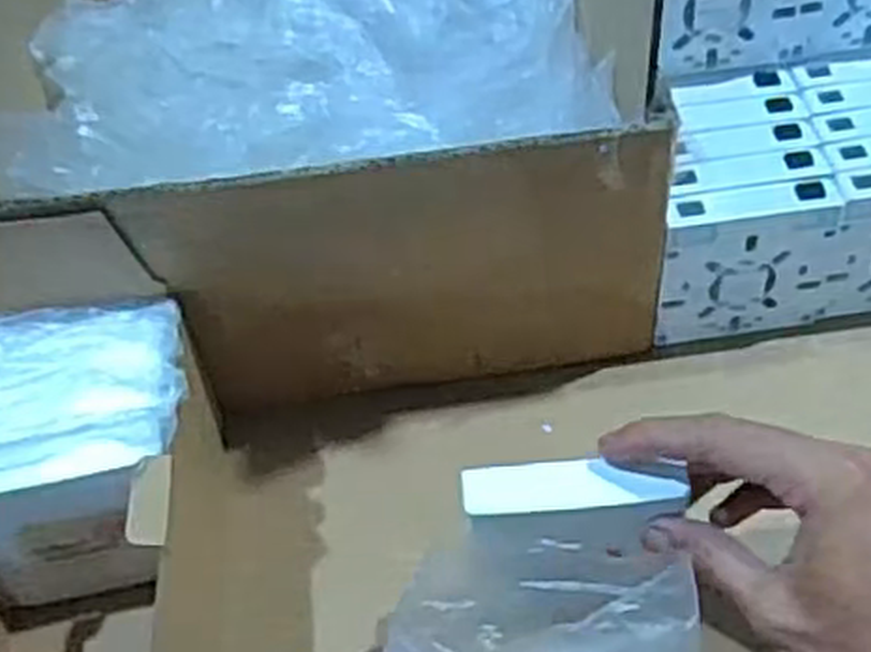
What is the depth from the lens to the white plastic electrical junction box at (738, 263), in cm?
55.1
